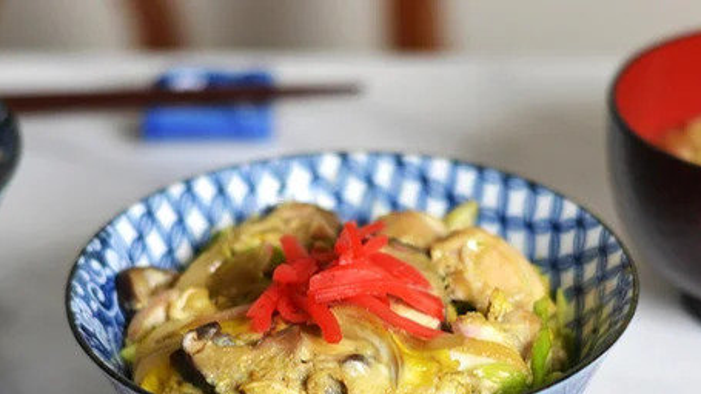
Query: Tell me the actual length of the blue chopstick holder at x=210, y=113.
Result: Around 5.0 cm
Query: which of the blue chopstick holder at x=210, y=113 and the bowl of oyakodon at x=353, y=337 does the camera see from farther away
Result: The blue chopstick holder
